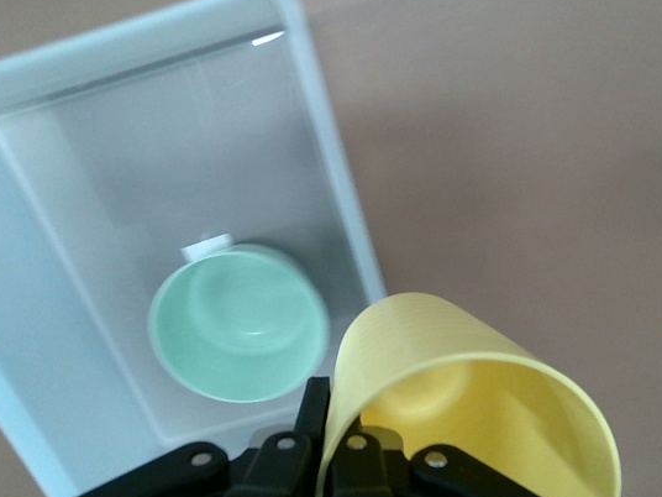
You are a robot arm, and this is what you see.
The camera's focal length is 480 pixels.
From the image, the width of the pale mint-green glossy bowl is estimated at 0.12 m.
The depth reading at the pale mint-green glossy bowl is 0.39 m.
